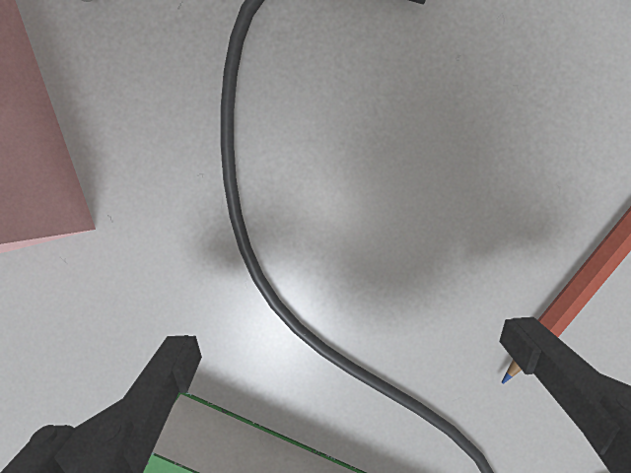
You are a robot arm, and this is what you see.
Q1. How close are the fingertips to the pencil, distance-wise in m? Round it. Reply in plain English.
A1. 0.11 m.

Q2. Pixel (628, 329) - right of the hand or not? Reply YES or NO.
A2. YES

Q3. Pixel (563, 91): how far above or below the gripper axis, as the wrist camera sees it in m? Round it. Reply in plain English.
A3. Shift 0.08 m up to line up.

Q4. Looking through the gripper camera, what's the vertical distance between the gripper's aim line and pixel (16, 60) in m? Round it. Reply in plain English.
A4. Looks like 0.09 m up.

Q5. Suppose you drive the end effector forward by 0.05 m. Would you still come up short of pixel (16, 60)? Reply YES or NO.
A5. YES

